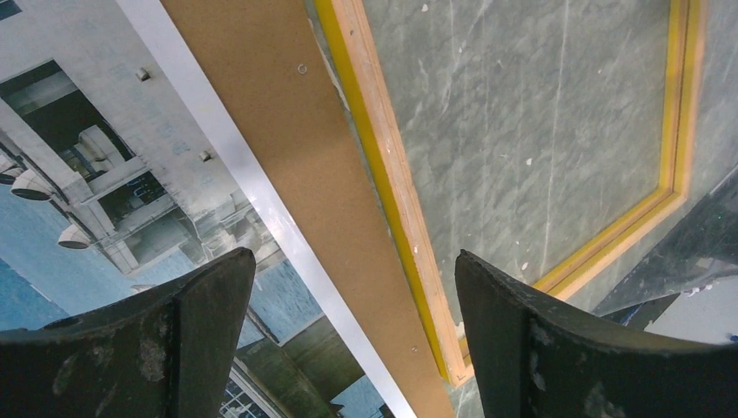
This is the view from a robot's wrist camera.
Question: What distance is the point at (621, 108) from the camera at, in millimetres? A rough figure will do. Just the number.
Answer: 333

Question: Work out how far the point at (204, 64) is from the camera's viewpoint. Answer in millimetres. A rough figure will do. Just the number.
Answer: 168

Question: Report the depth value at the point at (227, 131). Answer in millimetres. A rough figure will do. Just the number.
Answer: 177

